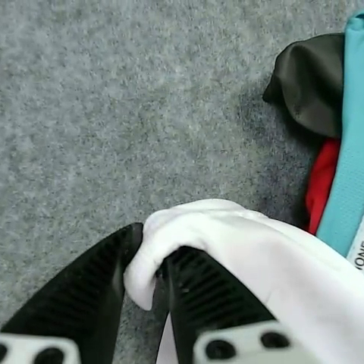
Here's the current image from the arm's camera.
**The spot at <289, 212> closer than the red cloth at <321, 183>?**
no

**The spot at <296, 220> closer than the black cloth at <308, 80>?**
no

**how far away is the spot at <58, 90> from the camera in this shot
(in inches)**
6.5in

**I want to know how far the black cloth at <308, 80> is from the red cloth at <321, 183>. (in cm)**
5.0cm

